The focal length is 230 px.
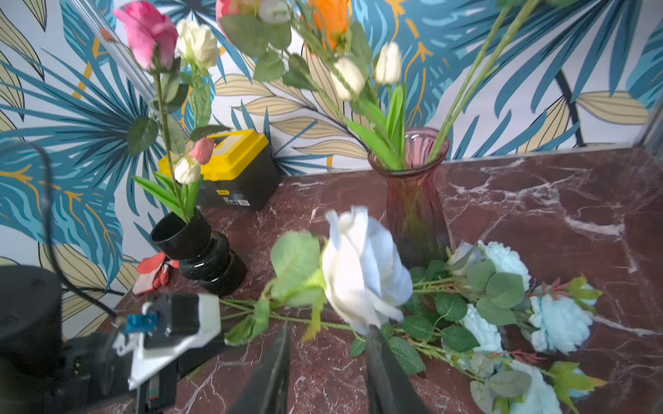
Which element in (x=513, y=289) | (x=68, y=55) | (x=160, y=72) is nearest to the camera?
(x=160, y=72)

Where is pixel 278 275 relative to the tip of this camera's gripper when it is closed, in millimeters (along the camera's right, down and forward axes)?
(-39, 5, 96)

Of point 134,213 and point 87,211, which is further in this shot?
point 134,213

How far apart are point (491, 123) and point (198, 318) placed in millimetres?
649

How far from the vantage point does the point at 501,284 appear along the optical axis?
288 millimetres

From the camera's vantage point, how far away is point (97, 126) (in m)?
0.64

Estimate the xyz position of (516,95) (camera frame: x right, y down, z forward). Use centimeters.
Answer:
(40.0, -21.2, 48.7)

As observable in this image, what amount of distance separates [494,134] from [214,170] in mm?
693

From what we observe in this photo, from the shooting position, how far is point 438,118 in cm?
56.1

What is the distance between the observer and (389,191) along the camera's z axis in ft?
1.12

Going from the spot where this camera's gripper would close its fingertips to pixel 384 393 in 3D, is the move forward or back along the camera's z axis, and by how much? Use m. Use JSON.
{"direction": "back", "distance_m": 0.029}

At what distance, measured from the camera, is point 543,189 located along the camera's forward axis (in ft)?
1.46

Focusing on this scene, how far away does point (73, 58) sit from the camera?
60.1 cm

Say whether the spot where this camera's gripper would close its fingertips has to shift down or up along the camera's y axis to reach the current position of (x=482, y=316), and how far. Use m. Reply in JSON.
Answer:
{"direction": "down", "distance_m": 0.081}

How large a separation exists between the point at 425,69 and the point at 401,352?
512 mm

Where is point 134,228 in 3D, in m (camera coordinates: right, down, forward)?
(-0.589, 0.072, 0.717)

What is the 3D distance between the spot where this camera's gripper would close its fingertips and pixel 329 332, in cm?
32.8

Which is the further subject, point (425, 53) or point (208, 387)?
point (425, 53)

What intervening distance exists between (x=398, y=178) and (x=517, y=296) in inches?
7.52

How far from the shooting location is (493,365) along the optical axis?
10.27 inches

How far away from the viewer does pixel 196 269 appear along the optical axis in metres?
0.45

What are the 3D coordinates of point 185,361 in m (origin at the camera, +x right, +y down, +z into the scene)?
(-0.135, 0.142, 0.224)

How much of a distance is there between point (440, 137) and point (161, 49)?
0.32 m

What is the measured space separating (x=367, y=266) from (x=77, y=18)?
95.6 cm

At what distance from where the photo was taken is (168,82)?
0.27 meters

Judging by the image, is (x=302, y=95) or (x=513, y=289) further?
(x=302, y=95)

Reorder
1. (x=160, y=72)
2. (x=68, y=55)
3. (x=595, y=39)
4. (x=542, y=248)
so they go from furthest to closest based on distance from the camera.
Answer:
(x=68, y=55), (x=595, y=39), (x=542, y=248), (x=160, y=72)
